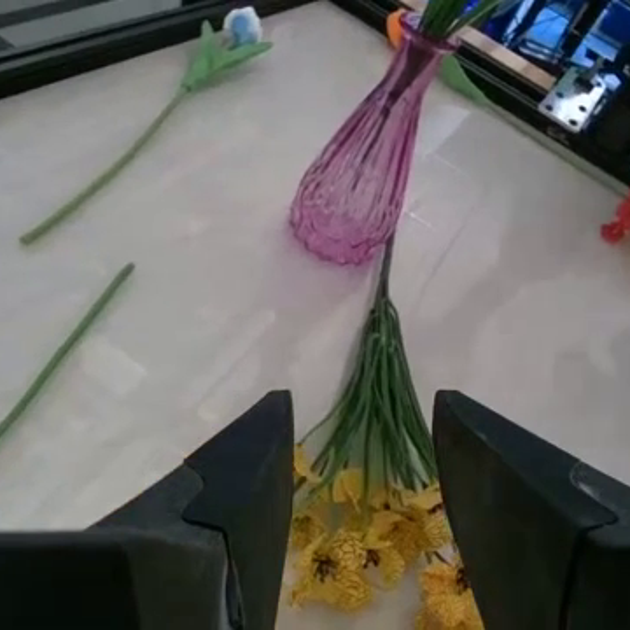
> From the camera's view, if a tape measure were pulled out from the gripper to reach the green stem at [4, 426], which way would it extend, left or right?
left
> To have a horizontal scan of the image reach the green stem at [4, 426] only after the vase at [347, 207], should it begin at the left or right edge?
right
